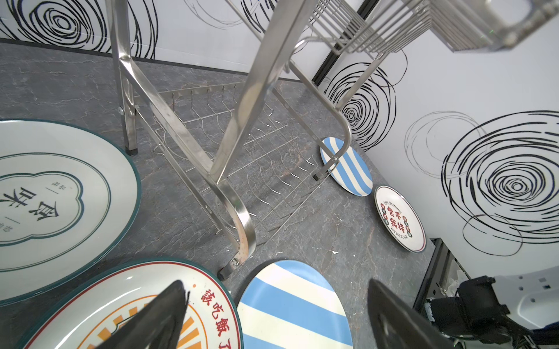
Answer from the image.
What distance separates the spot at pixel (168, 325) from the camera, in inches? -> 3.1 in
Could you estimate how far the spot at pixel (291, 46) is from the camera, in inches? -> 3.8 in
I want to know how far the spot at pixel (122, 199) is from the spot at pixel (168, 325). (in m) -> 0.236 m
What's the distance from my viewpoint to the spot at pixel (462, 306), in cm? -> 38.1 cm
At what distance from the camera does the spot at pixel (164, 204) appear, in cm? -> 29.1 cm
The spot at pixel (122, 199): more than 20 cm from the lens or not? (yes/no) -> yes
